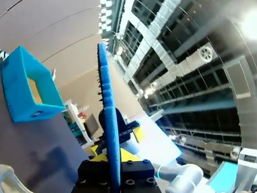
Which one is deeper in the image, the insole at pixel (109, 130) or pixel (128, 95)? pixel (128, 95)
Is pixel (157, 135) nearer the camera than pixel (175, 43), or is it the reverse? pixel (157, 135)
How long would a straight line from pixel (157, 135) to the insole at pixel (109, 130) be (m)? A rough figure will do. 2.0
